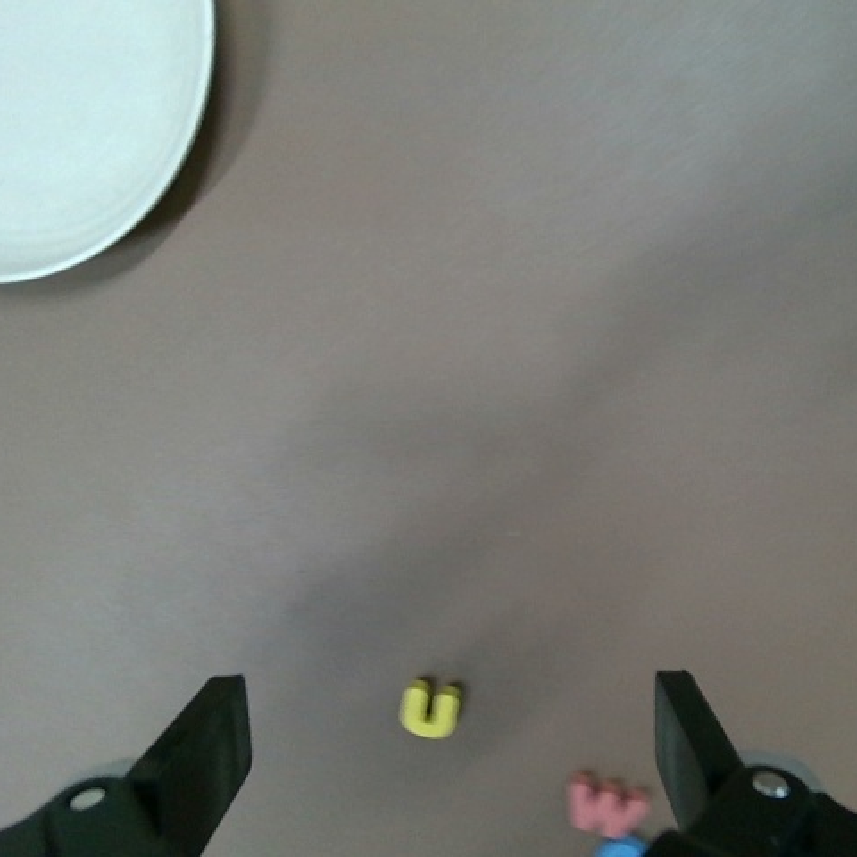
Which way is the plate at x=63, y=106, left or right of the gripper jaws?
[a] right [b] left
b
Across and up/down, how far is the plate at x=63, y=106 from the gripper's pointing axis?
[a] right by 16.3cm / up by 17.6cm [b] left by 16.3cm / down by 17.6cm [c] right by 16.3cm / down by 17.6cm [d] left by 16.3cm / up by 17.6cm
d
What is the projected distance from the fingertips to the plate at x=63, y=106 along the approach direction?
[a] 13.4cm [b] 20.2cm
a
